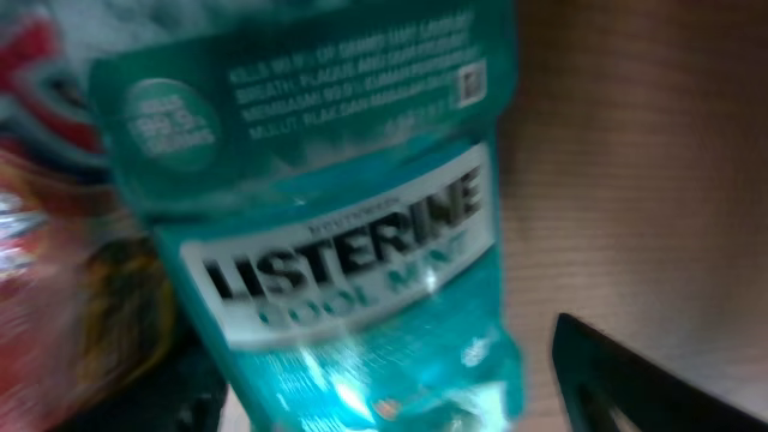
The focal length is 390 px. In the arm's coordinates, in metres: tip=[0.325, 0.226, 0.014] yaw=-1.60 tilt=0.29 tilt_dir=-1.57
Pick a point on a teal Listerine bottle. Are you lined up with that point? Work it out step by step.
Teal Listerine bottle: at (348, 240)
Where the gripper would land: (379, 357)
Error right in the image ~ -0.009 m
Error up in the image ~ 0.040 m
Image right, in the arm's axes = (cos(yaw), sin(yaw)) = (cos(-1.60), sin(-1.60)) = (-0.029, -1.000)
Image up, in the arm's axes = (-sin(yaw), cos(yaw)) = (1.000, -0.029)
Move = error right * image right + error up * image up = -0.009 * (-0.029, -1.000) + 0.040 * (1.000, -0.029) = (0.040, 0.008) m
Target = tip + move = (0.325, 0.226) + (0.040, 0.008) = (0.365, 0.234) m
Length of the move = sqrt(0.040**2 + 0.008**2) = 0.041 m
Lined up (within 0.02 m)? 0.041 >= 0.02, so no
